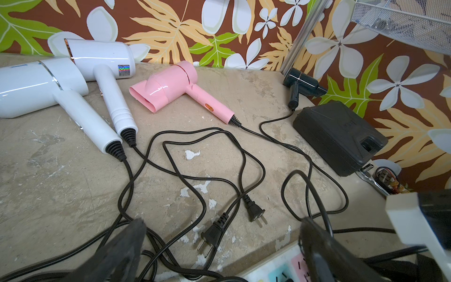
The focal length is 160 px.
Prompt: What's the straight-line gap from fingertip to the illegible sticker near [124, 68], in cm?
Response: 40.2 centimeters.

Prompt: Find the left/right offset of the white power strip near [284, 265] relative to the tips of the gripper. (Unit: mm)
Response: 81 millimeters to the right.

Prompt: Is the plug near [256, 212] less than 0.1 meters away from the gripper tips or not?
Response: No.

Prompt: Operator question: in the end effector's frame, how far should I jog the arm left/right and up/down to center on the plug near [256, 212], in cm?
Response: 5.4 centimeters to the right, then 13.4 centimeters down.

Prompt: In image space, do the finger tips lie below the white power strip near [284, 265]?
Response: No.

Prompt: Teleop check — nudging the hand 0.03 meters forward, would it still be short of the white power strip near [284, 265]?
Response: Yes.

